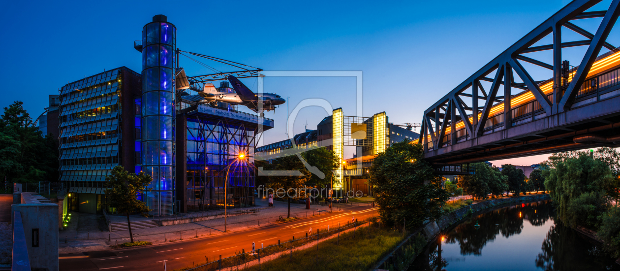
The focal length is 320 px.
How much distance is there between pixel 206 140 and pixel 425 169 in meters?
32.8

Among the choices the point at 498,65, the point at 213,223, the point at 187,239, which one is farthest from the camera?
the point at 213,223

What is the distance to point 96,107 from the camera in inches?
1897

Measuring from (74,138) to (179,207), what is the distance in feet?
75.4

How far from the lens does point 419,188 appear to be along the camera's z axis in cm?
3038

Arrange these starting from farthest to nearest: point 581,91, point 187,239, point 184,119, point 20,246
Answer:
point 184,119 > point 187,239 > point 581,91 > point 20,246

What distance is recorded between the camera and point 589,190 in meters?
37.4

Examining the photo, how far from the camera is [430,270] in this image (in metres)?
26.9

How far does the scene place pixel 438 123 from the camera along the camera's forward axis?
34.0 m

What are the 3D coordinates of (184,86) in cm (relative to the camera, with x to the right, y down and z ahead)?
(-1945, -757, 5000)

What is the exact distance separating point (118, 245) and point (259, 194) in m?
54.4

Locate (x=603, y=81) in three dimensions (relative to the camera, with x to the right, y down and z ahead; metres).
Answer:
(13.44, -2.47, 14.80)

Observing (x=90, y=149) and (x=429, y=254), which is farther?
(x=90, y=149)

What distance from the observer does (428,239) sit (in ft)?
115

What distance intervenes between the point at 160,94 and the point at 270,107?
21.4 m

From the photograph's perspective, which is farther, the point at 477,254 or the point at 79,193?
the point at 79,193

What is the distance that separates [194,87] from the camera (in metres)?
57.8

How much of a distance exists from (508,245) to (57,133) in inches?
2931

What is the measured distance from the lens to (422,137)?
4094 cm

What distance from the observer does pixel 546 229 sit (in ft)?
155

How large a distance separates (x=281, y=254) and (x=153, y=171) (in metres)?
27.7

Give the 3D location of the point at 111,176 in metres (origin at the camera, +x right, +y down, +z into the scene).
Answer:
(-16.05, 3.32, 26.12)

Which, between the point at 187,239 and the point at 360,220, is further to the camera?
the point at 360,220
